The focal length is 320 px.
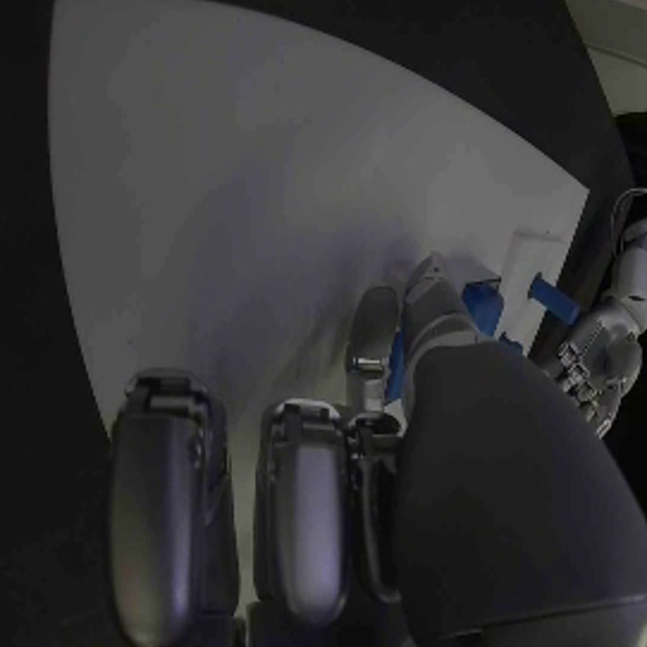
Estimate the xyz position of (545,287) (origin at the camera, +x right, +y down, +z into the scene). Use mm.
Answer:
(185, -30, 229)

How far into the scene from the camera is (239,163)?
0.099 meters

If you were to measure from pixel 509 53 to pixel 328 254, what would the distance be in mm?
137

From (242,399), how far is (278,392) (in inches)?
0.69

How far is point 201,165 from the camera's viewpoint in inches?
3.64

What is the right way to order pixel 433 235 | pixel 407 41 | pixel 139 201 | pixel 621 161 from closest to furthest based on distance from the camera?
1. pixel 139 201
2. pixel 407 41
3. pixel 433 235
4. pixel 621 161

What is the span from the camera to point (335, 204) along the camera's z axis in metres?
0.124

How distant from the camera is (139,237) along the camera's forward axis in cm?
9.0

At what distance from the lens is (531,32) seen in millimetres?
137

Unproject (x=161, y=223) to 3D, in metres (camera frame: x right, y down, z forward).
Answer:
(-0.049, -0.024, 0.092)

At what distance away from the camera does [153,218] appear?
90 millimetres

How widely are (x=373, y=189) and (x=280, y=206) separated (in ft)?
0.137

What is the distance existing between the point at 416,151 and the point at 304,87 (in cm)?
5.9

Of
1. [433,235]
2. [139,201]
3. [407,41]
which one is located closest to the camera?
[139,201]

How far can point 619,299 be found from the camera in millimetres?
306

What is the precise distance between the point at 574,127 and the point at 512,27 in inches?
5.42

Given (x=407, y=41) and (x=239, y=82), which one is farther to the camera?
(x=407, y=41)

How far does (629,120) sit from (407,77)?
138.1cm

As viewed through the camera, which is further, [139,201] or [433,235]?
[433,235]

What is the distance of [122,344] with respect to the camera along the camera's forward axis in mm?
97

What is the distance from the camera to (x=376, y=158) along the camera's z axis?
12.5 cm

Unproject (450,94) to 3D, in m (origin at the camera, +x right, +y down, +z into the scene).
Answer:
(0.053, -0.088, 0.130)

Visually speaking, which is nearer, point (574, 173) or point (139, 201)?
point (139, 201)
